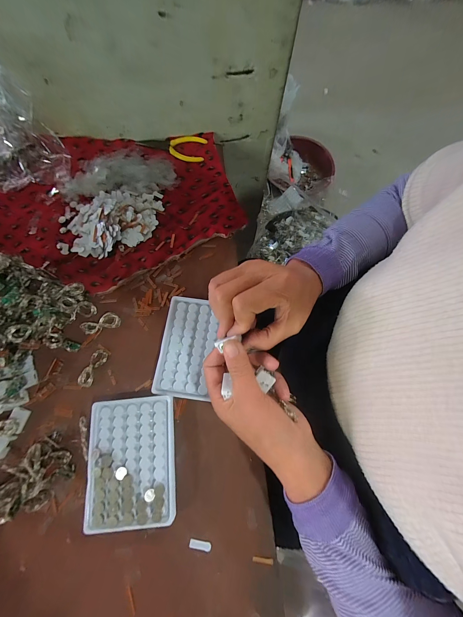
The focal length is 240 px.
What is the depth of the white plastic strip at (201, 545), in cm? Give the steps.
Edge pixels: (189, 543), (211, 548)
True span across the line of sight ≈ 2.5 cm
Span in pixels = √((211 - 189)² + (548 - 543)²) = 23 px
Distance = focal length · true span / span in pixels = 240 · 2.5 / 23 = 26.1 cm
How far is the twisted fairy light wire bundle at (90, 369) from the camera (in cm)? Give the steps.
Edge pixels: (104, 349), (81, 386)
True span across the line of sight ≈ 5.8 cm
Span in pixels = √((104 - 81)² + (386 - 349)²) = 44 px
Distance = focal length · true span / span in pixels = 240 · 5.8 / 44 = 31.6 cm
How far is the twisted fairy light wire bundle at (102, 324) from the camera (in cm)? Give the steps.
Edge pixels: (80, 328), (119, 318)
True span across the line of sight ≈ 5.5 cm
Span in pixels = √((119 - 80)² + (328 - 318)²) = 40 px
Distance = focal length · true span / span in pixels = 240 · 5.5 / 40 = 33.0 cm
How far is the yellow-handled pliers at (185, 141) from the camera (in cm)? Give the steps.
Edge pixels: (168, 143), (208, 143)
True span across the line of sight ≈ 6.9 cm
Span in pixels = 208 - 168 = 40 px
Distance = focal length · true span / span in pixels = 240 · 6.9 / 40 = 41.4 cm
